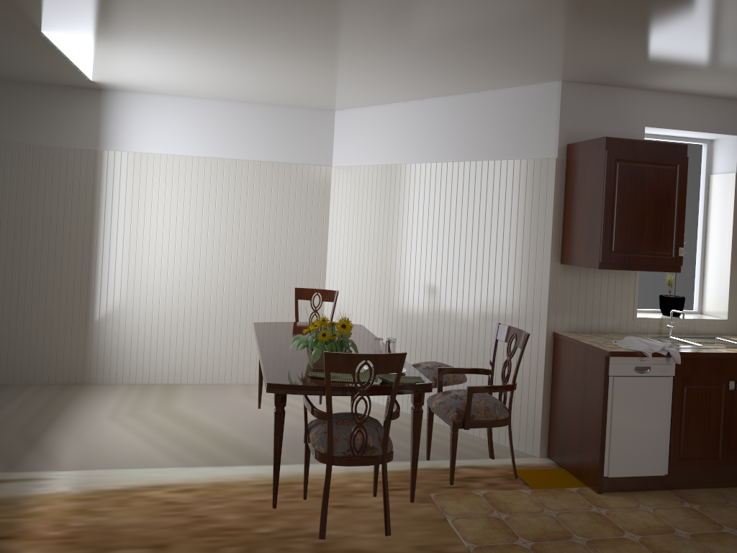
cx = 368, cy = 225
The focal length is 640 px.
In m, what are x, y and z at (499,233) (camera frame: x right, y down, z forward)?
(0.91, 0.06, 4.42)

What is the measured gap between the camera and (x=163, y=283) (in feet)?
17.7

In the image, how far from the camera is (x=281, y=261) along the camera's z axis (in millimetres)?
5619

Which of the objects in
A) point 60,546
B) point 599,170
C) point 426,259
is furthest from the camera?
point 426,259

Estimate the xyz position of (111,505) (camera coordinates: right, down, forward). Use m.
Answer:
(-1.27, 1.38, 3.14)

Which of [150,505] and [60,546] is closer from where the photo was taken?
[60,546]

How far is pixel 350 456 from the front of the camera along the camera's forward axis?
8.42ft

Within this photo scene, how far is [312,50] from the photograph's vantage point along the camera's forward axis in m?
3.73

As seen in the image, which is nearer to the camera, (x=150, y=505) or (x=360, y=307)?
(x=150, y=505)

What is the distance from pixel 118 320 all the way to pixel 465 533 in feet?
11.5

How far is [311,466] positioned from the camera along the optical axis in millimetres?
3771

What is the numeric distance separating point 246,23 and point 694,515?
349cm

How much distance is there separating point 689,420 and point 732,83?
6.81ft

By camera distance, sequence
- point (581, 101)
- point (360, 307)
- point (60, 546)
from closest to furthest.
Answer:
point (60, 546) → point (581, 101) → point (360, 307)

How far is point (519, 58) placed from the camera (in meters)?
3.66

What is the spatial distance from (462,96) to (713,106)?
5.64 ft

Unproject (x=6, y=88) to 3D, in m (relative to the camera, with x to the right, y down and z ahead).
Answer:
(-2.93, -1.10, 5.14)

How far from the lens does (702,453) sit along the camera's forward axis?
372 cm

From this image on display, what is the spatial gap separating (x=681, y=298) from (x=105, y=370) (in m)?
4.52

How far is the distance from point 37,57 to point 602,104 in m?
3.80

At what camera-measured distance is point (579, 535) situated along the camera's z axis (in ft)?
10.1

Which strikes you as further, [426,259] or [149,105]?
[149,105]

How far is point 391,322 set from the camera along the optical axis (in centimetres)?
511
